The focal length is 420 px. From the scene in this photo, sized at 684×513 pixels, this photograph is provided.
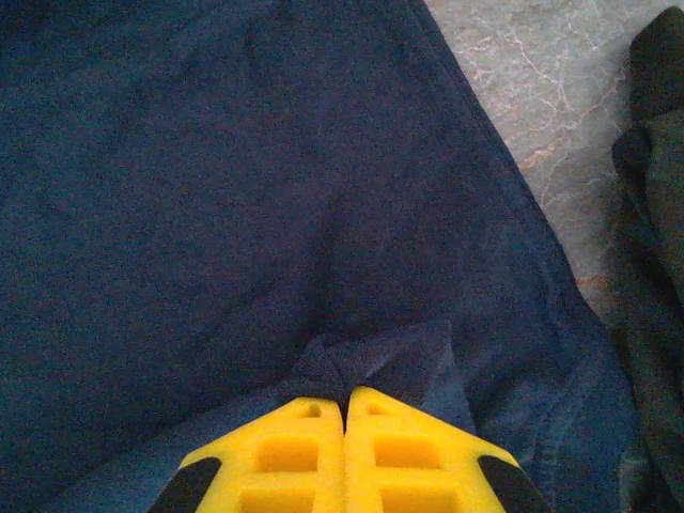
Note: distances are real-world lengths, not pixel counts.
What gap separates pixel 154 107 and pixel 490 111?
0.121 metres

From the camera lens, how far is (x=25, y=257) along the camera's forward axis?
0.149 metres

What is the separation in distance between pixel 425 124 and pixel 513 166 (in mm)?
35

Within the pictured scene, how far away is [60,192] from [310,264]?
94 mm

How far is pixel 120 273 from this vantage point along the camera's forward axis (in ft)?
0.494

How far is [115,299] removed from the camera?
150 mm

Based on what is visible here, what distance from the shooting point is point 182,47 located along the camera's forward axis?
0.149 meters

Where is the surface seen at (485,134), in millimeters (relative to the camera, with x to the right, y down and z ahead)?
(50, -43, 151)

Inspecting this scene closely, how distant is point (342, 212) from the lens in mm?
151

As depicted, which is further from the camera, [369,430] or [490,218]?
[490,218]

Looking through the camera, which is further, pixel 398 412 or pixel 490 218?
pixel 490 218

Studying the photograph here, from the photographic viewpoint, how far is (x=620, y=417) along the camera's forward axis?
0.485ft

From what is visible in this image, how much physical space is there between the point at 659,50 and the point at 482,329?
10.7 centimetres

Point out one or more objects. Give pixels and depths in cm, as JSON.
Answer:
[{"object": "black shirt", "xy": [652, 278], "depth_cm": 12.8}]

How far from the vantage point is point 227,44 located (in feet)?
0.488

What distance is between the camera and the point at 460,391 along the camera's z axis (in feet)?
0.490

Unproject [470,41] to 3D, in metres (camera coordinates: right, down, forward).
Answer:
(0.045, -0.077, 0.150)
